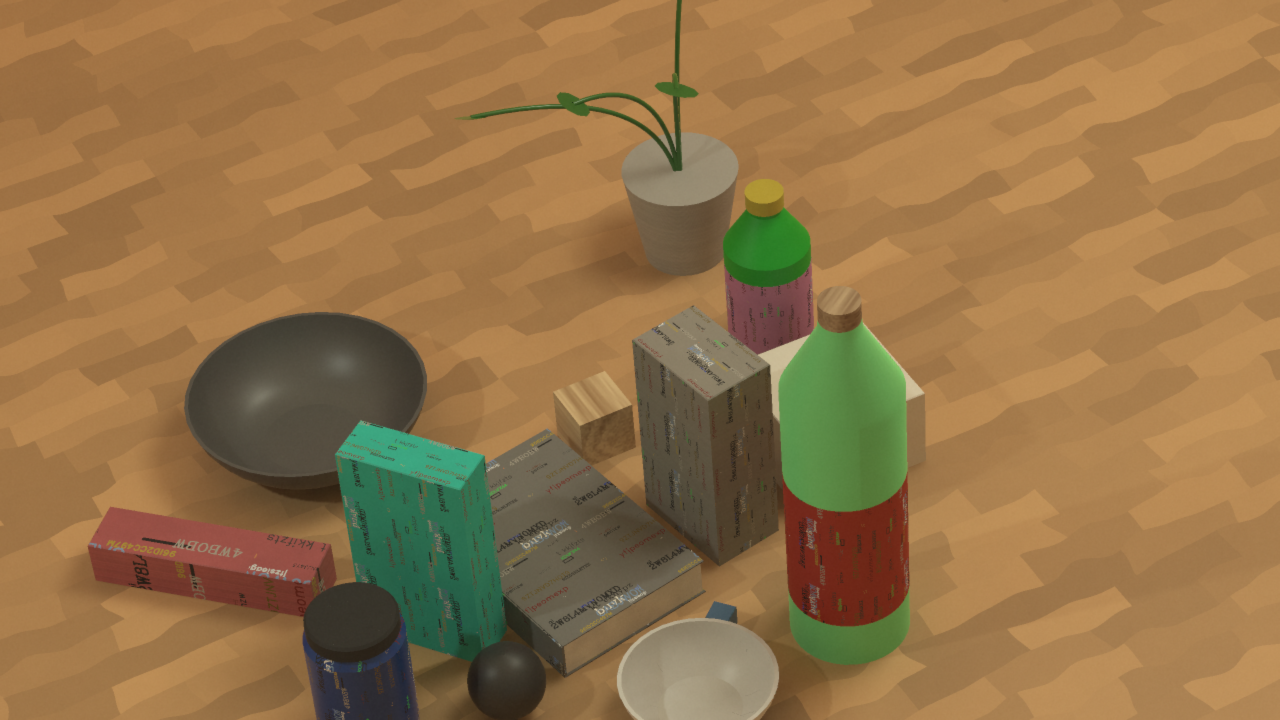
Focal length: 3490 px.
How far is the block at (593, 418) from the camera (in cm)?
268.1
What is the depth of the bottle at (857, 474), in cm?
242.9
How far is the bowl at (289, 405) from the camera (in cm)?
280.8
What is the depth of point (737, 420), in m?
2.53
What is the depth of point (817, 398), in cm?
237.0
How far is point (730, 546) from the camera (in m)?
2.60
